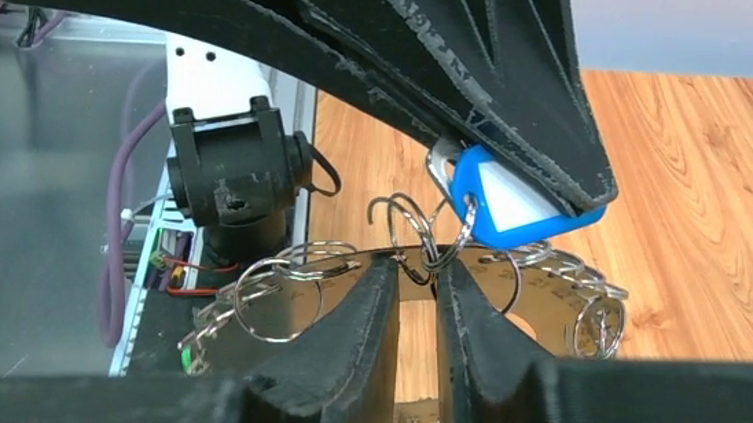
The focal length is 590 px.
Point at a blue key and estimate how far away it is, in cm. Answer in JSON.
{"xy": [522, 220], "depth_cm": 12.6}
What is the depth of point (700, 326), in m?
0.490
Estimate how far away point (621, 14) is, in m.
0.690
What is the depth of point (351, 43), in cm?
10.9
